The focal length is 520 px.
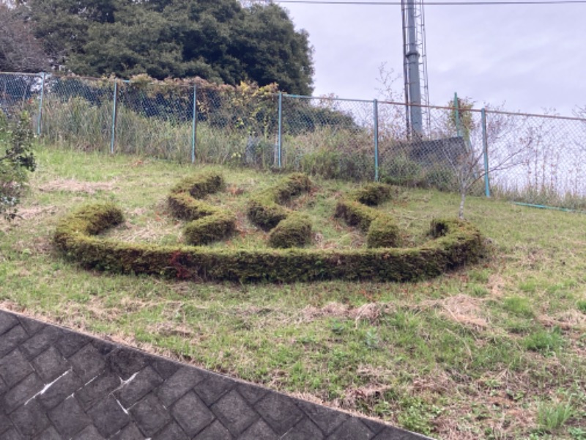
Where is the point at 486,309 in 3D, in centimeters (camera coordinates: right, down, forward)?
(174, 80, 468)

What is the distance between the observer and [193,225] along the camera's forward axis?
611 centimetres

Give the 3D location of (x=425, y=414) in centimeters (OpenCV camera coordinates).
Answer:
(87, 128, 343)

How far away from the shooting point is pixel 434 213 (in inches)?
296

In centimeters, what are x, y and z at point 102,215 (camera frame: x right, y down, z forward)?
(-235, -6, 641)

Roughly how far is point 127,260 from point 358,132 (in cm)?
528

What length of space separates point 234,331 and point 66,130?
24.5 ft

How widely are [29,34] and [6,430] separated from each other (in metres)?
15.6

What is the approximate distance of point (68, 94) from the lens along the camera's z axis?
33.5 feet

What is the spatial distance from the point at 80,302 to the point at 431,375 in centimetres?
306

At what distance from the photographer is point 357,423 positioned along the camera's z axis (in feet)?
10.5

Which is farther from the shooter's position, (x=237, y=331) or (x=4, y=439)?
(x=237, y=331)

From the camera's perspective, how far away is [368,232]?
6.33 meters

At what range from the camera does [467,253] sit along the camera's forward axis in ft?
18.7

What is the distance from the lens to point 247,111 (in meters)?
9.80

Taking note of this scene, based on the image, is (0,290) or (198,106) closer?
(0,290)

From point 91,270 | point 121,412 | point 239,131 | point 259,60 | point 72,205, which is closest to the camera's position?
point 121,412

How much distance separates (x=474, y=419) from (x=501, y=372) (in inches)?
22.6

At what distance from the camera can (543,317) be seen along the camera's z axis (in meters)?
4.47

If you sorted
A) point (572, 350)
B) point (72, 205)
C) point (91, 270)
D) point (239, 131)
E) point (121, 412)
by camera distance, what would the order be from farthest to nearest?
1. point (239, 131)
2. point (72, 205)
3. point (91, 270)
4. point (572, 350)
5. point (121, 412)

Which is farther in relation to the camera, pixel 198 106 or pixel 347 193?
pixel 198 106

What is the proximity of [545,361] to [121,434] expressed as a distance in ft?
10.1

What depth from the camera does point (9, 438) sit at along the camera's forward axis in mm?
3434
